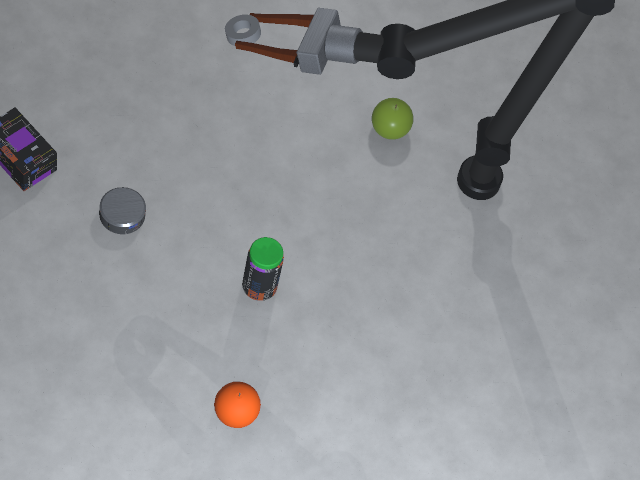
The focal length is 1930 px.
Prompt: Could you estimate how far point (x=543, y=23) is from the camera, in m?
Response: 3.91 metres

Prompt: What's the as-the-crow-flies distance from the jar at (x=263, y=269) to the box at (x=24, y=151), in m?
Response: 0.51 metres

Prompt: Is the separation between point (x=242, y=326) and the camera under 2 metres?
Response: no

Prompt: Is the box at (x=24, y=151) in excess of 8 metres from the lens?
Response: no

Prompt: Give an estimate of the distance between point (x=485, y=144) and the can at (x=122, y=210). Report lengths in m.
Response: 0.68 metres

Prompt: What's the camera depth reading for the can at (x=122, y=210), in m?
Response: 3.54 metres

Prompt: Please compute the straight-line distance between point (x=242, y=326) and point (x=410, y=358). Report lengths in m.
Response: 0.31 metres

